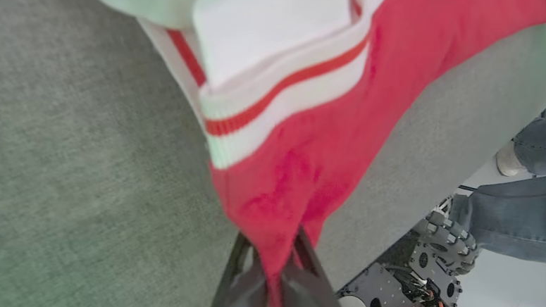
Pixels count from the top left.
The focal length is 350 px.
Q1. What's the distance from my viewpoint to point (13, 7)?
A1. approximately 9.9 centimetres

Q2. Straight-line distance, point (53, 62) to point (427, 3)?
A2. approximately 17.1 centimetres

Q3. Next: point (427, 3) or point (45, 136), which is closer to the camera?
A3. point (45, 136)

